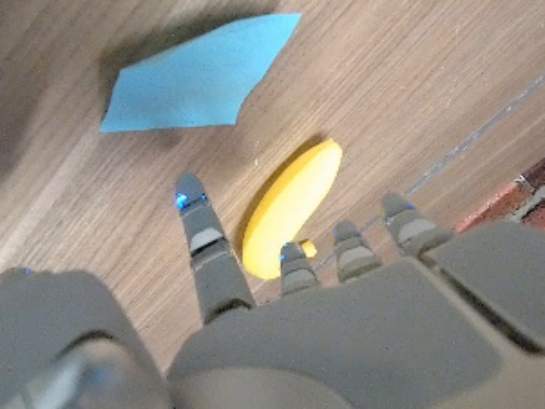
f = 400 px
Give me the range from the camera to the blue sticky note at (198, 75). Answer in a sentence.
The blue sticky note at (198, 75) sits about 0.191m away.
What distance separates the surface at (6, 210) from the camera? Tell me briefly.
0.198m from the camera.
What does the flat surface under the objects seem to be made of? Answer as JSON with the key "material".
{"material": "wood"}
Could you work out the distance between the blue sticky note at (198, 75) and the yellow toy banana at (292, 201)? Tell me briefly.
Approximately 0.131m.
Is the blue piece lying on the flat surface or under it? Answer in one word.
On
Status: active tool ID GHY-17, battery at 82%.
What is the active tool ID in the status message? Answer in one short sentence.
The active tool ID is GHY-17.
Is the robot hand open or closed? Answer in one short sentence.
The robot hand is open.
